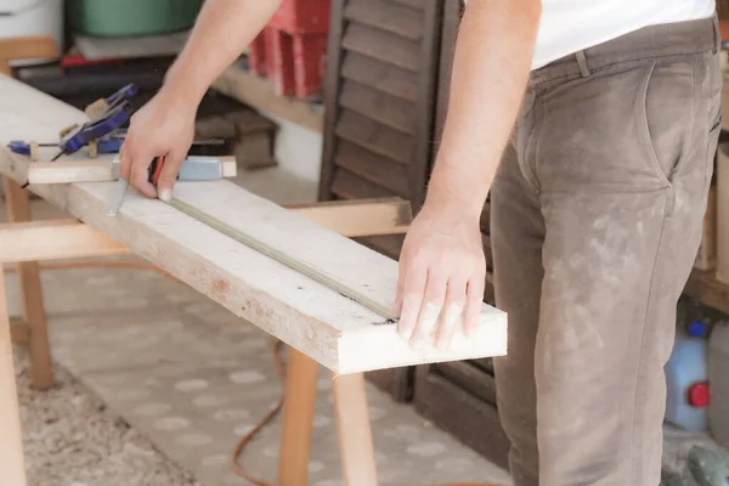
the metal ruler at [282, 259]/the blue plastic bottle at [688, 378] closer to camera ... the metal ruler
